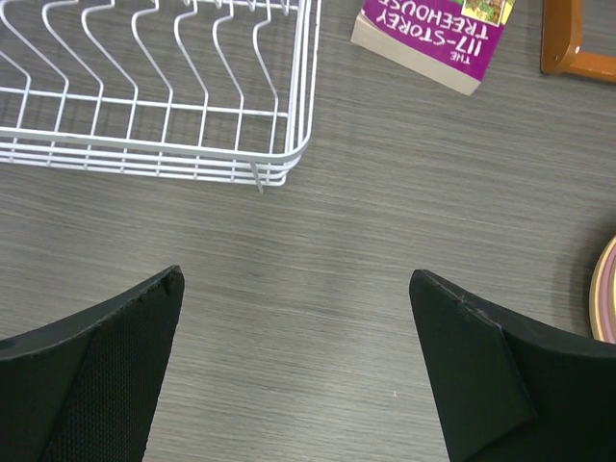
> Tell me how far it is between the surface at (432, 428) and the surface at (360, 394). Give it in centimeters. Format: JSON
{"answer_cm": 6.3}
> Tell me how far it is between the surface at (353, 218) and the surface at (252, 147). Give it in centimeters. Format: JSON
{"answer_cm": 10.9}
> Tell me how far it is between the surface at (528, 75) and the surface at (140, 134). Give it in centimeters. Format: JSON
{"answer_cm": 37.5}
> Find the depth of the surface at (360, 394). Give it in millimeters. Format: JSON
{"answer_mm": 297}
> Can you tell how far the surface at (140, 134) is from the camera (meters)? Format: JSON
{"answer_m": 0.331}
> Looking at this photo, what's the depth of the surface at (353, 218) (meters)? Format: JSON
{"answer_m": 0.328}
